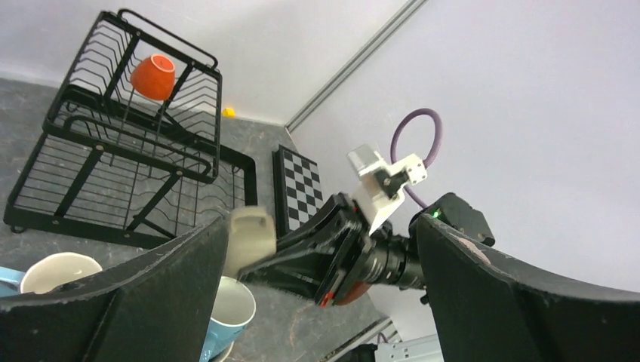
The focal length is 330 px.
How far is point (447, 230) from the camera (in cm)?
11.9
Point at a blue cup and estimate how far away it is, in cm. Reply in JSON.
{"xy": [234, 305], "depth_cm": 46.3}
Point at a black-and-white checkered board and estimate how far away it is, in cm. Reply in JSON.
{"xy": [296, 176], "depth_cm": 98.6}
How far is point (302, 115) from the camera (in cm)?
116.3
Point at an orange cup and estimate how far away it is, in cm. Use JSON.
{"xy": [154, 72], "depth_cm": 51.2}
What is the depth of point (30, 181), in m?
0.52
